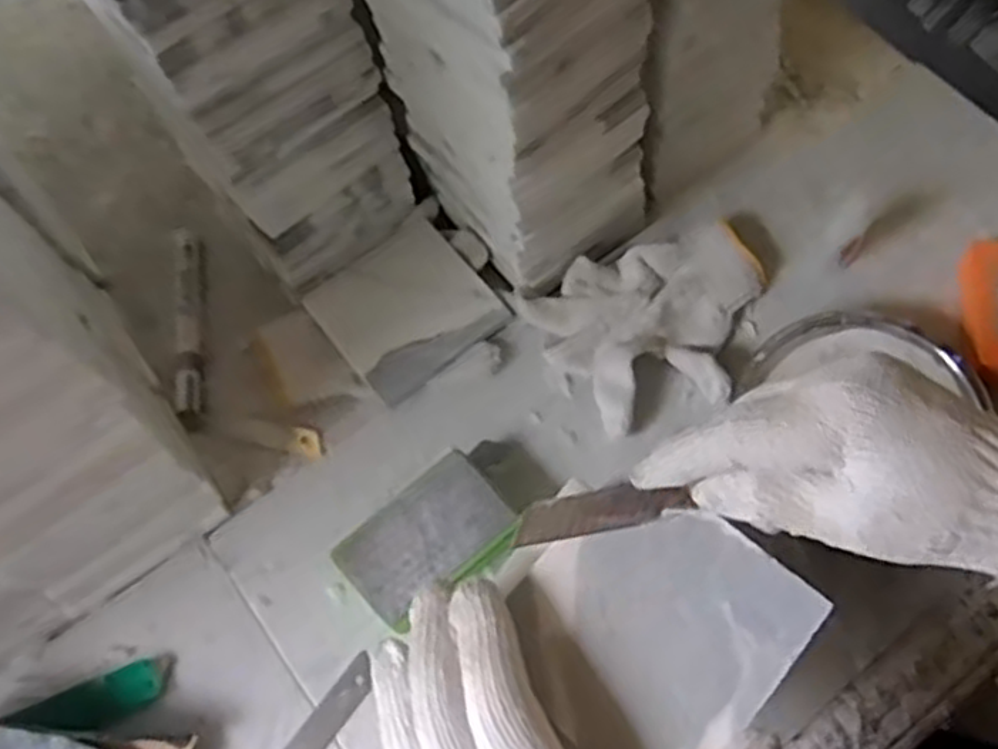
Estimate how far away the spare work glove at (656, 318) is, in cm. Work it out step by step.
Edges: (543, 354), (766, 280)
Actual span across the view ≈ 15.2 cm
Span in the image = √((766 - 543)² + (354 - 280)²) = 235 px
Focal length ≈ 920 px
Distance = focal length · actual span / span in the image = 920 · 15.2 / 235 = 59.5 cm
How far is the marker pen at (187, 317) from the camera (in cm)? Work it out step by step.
Edges: (189, 232), (189, 426)
Actual span across the view ≈ 13.1 cm
Span in the image = 426 - 232 = 194 px
Distance = focal length · actual span / span in the image = 920 · 13.1 / 194 = 62.1 cm
